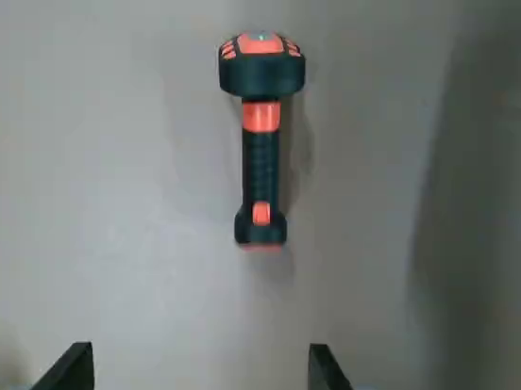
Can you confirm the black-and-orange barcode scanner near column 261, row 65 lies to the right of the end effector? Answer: Yes.
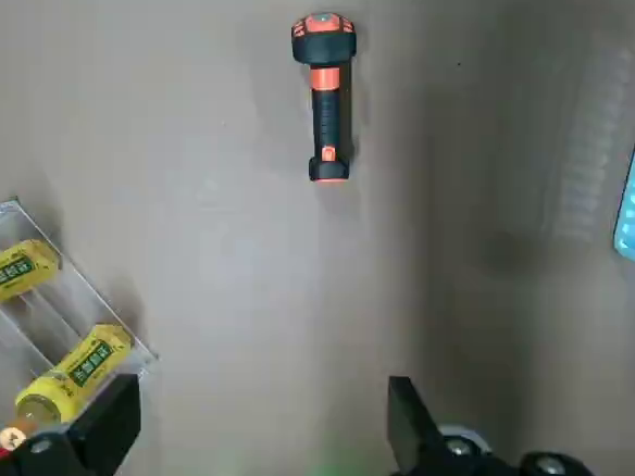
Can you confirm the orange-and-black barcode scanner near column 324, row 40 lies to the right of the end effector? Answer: Yes.
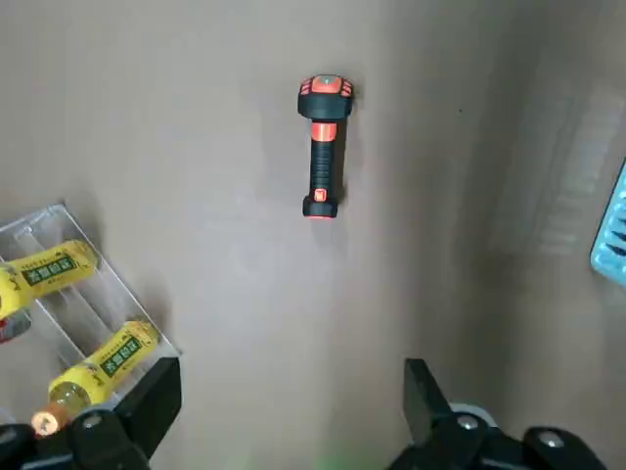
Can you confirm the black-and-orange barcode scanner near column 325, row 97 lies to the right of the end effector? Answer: Yes.
